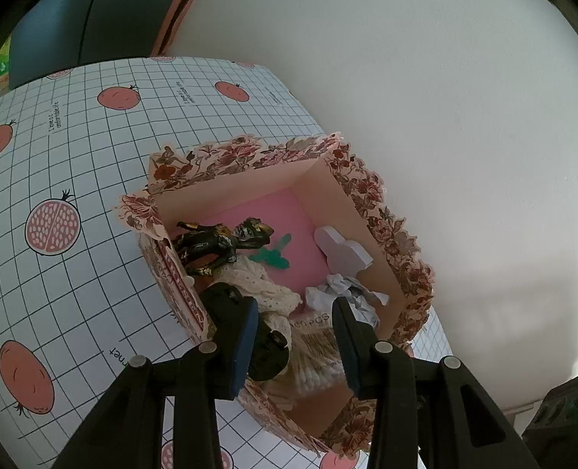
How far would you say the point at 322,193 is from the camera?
303 mm

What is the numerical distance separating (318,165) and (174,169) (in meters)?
0.19

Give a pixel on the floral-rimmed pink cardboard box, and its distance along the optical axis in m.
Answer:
(375, 225), 0.278 m

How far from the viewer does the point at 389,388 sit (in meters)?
0.05

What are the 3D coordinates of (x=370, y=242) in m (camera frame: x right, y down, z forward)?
(0.104, 0.009, 0.291)

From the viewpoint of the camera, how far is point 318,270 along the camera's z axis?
303 millimetres

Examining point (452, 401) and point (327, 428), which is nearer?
point (452, 401)

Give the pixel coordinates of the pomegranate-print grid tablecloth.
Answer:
(64, 163)

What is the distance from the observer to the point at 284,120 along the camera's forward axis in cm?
42.0

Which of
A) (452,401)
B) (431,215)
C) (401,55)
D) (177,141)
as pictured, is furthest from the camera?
(431,215)

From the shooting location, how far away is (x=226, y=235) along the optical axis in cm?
19.4

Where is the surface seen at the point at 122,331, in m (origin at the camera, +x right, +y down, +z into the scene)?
(-0.143, 0.081, 0.152)

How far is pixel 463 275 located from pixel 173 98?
2.343 ft

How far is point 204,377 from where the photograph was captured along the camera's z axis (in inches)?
2.36

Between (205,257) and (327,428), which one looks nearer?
(327,428)

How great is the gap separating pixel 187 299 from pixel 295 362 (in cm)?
9.2

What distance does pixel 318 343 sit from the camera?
0.567 feet

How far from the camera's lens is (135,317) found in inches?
6.50

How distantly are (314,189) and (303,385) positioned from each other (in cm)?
23.5
